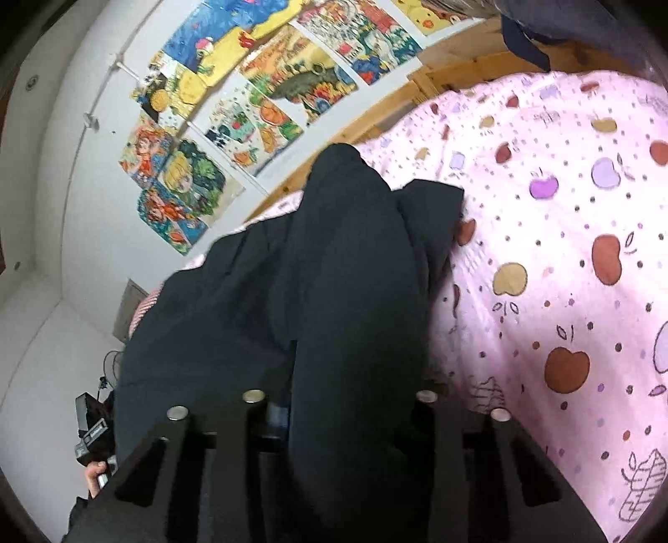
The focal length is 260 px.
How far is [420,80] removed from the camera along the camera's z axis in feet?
1.972

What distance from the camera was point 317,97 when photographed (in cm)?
70.1

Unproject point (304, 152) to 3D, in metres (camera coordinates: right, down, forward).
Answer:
(-0.124, -0.452, 0.817)

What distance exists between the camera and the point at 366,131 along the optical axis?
2.385 feet

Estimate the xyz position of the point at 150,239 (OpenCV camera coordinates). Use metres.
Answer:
(-0.961, -0.209, 1.034)

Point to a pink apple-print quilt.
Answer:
[564,251]

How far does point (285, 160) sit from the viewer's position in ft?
2.738

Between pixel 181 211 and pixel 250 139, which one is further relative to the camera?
pixel 181 211

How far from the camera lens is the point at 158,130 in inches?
27.65

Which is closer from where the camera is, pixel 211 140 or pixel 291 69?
pixel 291 69

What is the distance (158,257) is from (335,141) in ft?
3.481

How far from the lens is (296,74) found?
64.8 cm

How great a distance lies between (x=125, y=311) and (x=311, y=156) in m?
1.681

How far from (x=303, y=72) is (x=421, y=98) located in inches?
15.90

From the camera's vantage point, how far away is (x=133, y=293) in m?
1.255

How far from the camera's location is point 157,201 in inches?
35.68

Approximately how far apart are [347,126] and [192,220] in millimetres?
753
